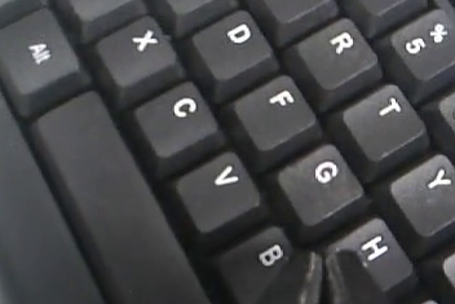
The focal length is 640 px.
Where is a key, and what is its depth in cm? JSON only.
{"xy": [148, 278], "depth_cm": 12.9}
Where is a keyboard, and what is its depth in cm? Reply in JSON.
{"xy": [235, 67], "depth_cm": 14.2}
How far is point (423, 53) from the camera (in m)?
0.142
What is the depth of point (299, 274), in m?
0.103
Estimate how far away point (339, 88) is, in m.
0.140
